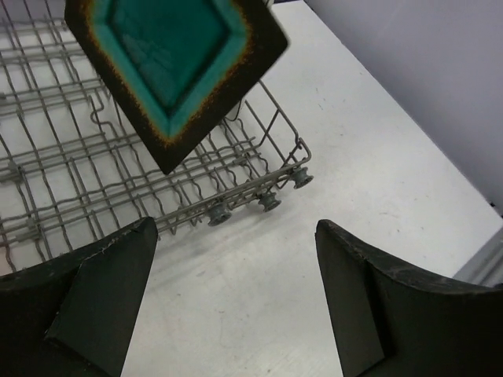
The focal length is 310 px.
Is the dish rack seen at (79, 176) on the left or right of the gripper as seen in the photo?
Left
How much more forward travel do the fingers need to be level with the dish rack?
185 mm
